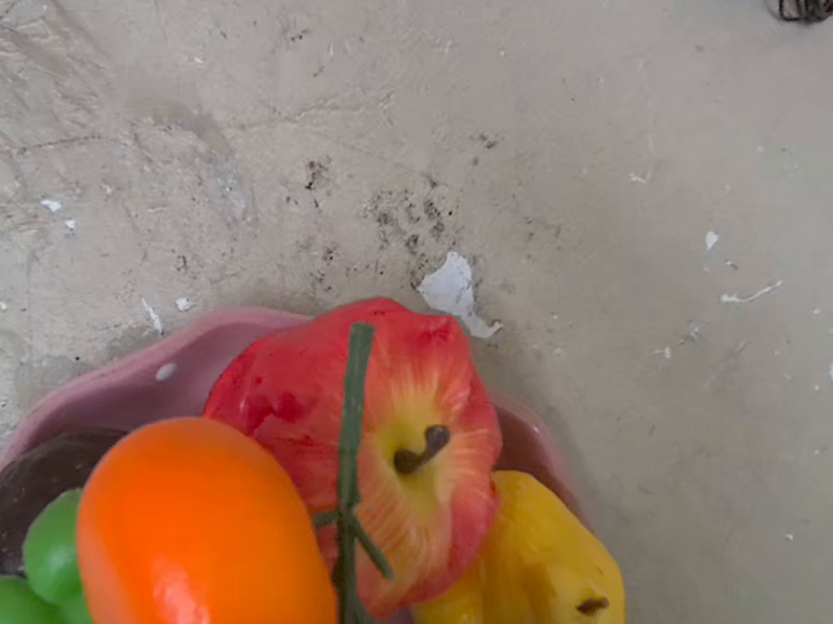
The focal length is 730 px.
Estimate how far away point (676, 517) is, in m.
0.26
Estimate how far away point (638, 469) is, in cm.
25.5
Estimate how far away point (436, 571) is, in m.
0.15
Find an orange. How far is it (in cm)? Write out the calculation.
Pixel: (209, 592)
Endpoints: (92, 622), (318, 545)
Size in the image = √((318 − 92)² + (622 − 545)²) = 239 px
Actual size ≈ 3.1 cm
Distance = focal length × actual size ÷ size in the image = 730 × 3.1 ÷ 239 = 9.5 cm
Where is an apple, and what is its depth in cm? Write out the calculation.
Pixel: (433, 429)
Endpoints: (296, 326), (480, 546)
Size in the image = √((480 − 296)² + (546 − 326)²) = 287 px
Actual size ≈ 6.0 cm
Distance = focal length × actual size ÷ size in the image = 730 × 6.0 ÷ 287 = 15.3 cm
